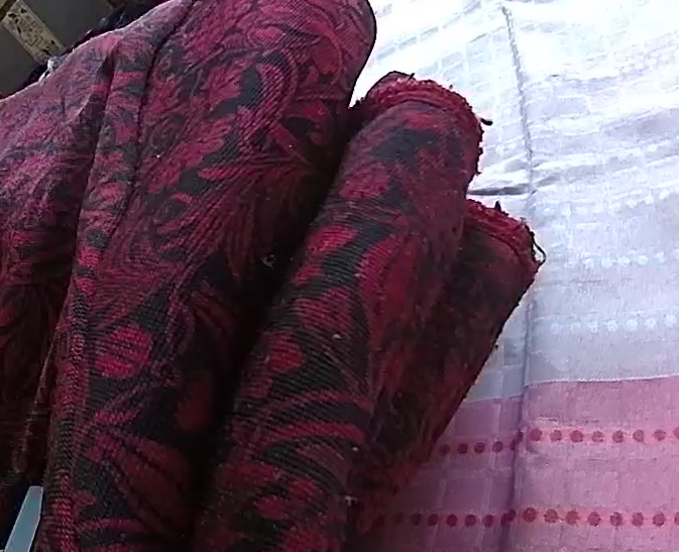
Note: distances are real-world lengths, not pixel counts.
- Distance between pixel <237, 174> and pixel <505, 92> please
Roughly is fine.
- 16 cm
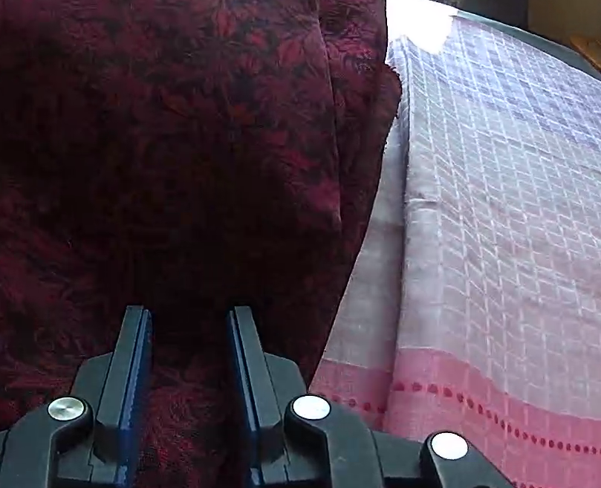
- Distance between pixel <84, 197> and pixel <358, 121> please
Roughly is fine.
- 9 cm
